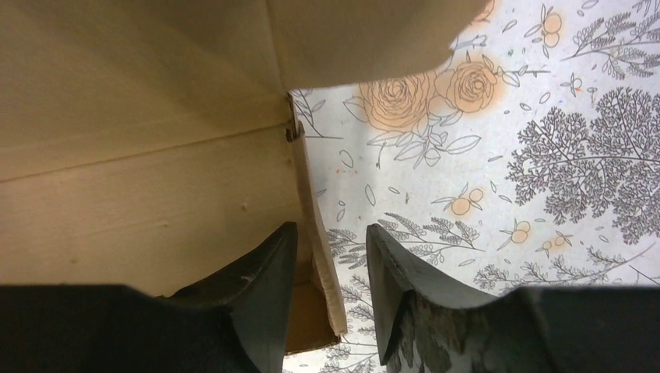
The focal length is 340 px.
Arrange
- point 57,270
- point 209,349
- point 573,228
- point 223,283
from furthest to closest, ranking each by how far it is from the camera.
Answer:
point 573,228
point 57,270
point 223,283
point 209,349

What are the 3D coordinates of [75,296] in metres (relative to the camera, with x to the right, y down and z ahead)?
(-0.026, 0.011, 0.033)

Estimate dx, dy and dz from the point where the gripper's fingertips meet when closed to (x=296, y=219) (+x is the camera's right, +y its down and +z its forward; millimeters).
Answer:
(-18, -3, 27)

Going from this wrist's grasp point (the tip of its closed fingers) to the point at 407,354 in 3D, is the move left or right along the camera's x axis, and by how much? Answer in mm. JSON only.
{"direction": "right", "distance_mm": 17}

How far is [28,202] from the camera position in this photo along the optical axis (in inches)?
6.20

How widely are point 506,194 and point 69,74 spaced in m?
0.230

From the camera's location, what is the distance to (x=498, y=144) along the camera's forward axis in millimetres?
189

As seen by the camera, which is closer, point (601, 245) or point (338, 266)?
point (338, 266)

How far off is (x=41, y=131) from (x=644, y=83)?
0.315 m

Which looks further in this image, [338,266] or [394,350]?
[338,266]

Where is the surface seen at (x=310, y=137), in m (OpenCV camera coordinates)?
(-0.012, -0.027, 0.172)

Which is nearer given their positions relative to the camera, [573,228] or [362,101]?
[362,101]

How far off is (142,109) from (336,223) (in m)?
0.111

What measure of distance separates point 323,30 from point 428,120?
71 mm

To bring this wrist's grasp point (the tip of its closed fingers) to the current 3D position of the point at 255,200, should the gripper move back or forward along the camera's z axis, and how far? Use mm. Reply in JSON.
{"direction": "forward", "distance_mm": 23}

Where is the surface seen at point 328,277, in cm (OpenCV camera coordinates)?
(-0.2, 4.5, 17.4)

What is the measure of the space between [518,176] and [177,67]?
19.1 cm

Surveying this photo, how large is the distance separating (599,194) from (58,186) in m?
0.302

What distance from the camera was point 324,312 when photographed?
0.562 feet

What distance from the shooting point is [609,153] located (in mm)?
202

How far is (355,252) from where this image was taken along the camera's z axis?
195mm

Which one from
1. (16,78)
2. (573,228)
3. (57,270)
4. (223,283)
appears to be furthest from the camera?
(573,228)

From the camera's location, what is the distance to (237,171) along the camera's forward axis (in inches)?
6.59

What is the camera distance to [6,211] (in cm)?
15.8

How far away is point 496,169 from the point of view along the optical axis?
0.635 feet

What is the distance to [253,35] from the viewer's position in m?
0.149

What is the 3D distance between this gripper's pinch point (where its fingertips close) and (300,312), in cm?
5.0
